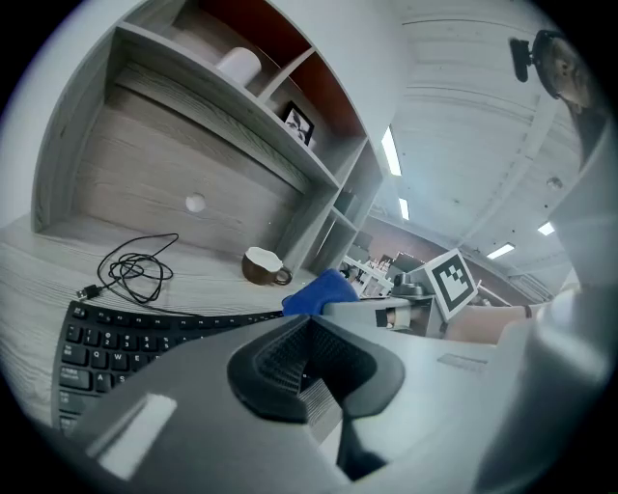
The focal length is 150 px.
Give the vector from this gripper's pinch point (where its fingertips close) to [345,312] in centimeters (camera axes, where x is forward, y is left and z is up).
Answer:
(4.4, -3.4, -2.3)

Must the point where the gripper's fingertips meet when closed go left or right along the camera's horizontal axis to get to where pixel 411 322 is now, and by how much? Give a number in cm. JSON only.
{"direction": "right", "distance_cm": 11.0}

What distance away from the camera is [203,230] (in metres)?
0.341

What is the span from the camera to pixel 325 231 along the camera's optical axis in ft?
2.290

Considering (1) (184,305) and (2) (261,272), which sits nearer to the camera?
(1) (184,305)

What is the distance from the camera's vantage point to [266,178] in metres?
0.399

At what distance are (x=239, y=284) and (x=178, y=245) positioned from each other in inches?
7.39

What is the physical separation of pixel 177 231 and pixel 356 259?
2721 mm

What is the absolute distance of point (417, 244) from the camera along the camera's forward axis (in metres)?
4.392

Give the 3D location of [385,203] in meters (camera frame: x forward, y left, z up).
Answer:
(4.388, -2.560, 1.397)

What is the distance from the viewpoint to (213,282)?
25.8 centimetres

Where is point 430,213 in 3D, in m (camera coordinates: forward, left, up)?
(3.263, -3.339, 0.865)

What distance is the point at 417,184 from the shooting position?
263.0cm

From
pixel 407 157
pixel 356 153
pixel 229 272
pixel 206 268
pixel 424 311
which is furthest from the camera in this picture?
pixel 407 157

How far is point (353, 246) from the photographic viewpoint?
279.1cm

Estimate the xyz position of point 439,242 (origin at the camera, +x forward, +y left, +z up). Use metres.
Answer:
(3.787, -4.275, 0.080)

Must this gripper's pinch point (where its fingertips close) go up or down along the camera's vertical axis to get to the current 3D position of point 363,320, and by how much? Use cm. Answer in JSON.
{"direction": "down", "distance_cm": 3.0}

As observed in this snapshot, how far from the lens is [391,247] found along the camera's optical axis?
492.6 centimetres

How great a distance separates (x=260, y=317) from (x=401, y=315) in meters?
0.191

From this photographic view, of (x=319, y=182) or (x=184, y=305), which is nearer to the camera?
(x=184, y=305)

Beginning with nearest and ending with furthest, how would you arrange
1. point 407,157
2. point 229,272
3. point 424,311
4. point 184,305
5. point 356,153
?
point 424,311
point 184,305
point 229,272
point 356,153
point 407,157

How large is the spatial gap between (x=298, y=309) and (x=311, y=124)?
516 millimetres

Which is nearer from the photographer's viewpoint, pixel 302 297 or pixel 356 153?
pixel 302 297

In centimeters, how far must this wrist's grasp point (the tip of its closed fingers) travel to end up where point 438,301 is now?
12.5

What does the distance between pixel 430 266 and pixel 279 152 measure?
1.386 feet

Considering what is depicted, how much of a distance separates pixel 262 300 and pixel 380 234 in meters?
5.797

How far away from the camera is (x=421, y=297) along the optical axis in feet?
0.420
